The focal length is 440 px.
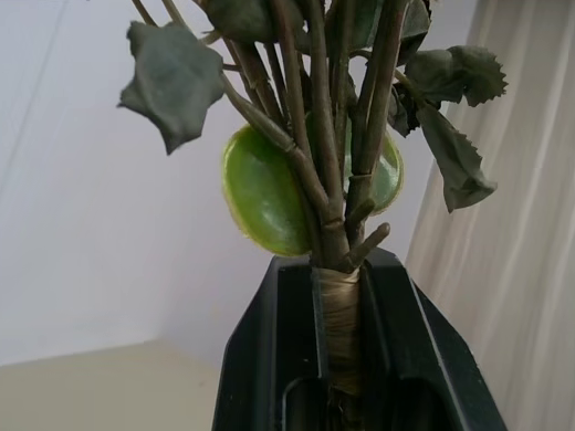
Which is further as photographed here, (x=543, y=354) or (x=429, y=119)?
(x=543, y=354)

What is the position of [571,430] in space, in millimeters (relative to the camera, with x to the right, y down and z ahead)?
(620, 471, 935)

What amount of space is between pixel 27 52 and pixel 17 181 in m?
0.152

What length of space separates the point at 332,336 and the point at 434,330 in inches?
0.71

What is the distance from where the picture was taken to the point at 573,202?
1006mm

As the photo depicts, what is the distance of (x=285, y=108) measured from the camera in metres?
0.089

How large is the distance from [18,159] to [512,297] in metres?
1.034

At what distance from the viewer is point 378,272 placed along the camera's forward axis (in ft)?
0.256

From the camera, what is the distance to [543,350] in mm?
984

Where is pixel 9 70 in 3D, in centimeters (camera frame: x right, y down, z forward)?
(-30.3, -15.9, 47.1)

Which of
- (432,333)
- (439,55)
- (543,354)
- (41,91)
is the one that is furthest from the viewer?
(543,354)

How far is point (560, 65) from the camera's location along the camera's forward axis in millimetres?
1067

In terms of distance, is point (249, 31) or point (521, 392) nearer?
point (249, 31)

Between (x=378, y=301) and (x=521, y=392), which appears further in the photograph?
(x=521, y=392)

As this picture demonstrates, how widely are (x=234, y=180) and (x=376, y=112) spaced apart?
0.105 feet

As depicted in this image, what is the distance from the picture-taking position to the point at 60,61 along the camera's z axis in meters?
0.514

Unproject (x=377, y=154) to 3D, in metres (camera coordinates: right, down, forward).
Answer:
(0.019, -0.013, 0.092)

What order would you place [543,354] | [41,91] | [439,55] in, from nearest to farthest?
[439,55] → [41,91] → [543,354]

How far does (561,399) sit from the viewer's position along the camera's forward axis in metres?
0.952

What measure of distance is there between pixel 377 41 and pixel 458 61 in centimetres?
2.6

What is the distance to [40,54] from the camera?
493 mm

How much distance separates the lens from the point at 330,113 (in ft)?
0.278

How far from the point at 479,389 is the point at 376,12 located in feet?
0.235
